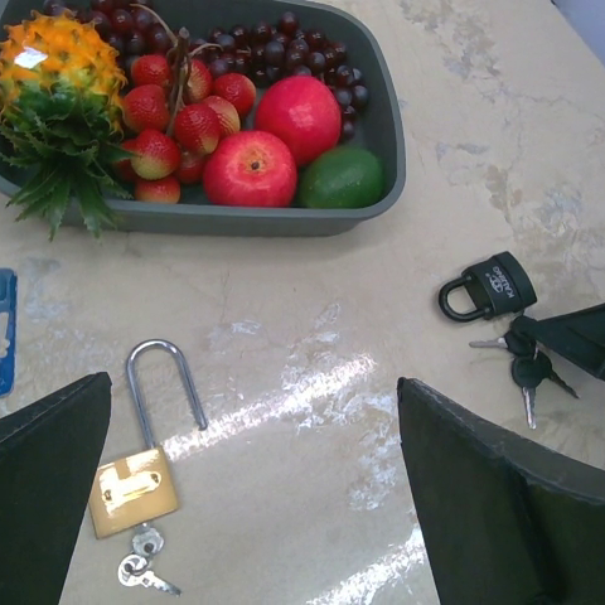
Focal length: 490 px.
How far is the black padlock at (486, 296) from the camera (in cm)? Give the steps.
Real size ≈ 5.0 cm
Edge pixels: (473, 266), (495, 317)
Size in pixels = √((495 - 473)² + (317 - 266)²) = 56 px
Depth = focal length · real size / size in pixels = 490 · 5.0 / 56 = 43.8 cm
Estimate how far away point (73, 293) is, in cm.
39.3
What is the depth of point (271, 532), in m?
0.355
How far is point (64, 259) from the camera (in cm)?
40.2
